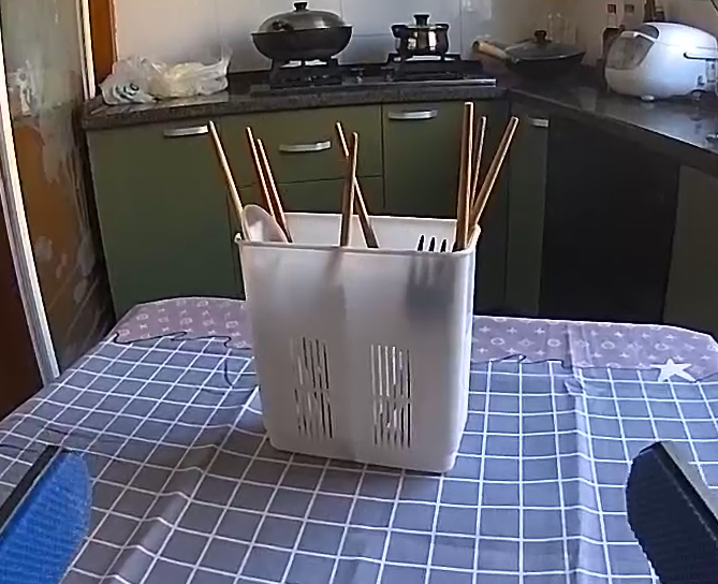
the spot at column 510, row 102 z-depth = 1.89 m
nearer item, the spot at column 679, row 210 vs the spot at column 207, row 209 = The spot at column 679, row 210
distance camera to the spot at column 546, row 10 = 2.26 m
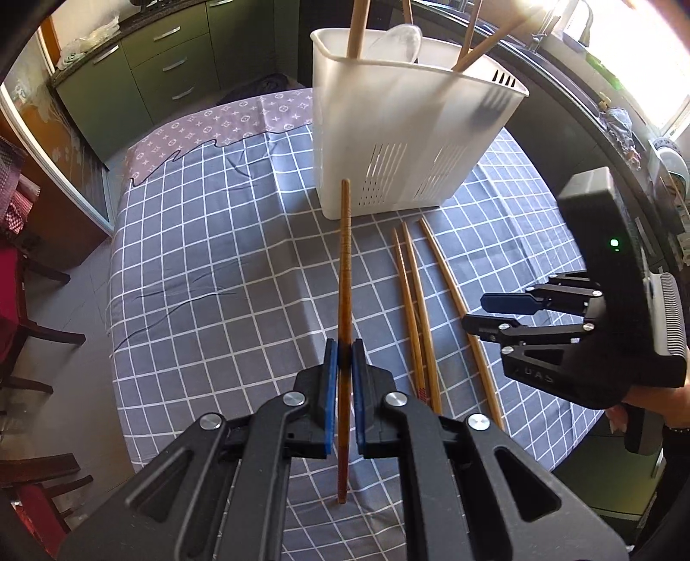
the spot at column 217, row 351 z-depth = 0.19 m
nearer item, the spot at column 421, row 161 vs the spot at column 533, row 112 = The spot at column 421, row 161
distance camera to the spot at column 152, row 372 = 0.18 m
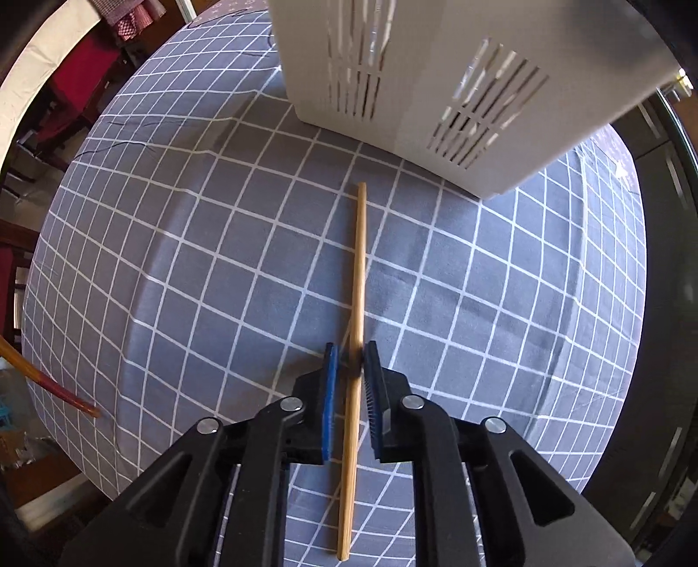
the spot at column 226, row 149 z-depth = 0.14 m
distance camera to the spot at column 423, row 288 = 0.13 m
